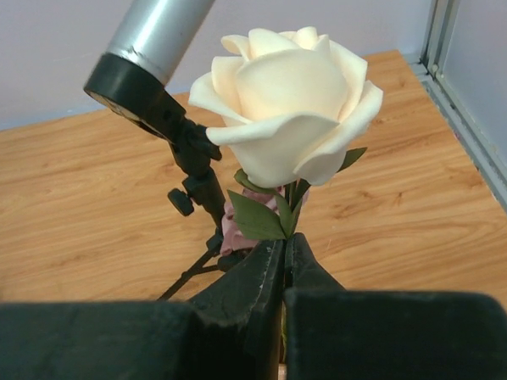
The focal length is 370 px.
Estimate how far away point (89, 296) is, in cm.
38.0
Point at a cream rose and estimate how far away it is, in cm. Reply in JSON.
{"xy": [292, 97], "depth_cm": 8.6}
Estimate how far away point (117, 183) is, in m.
0.469
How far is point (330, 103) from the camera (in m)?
0.089
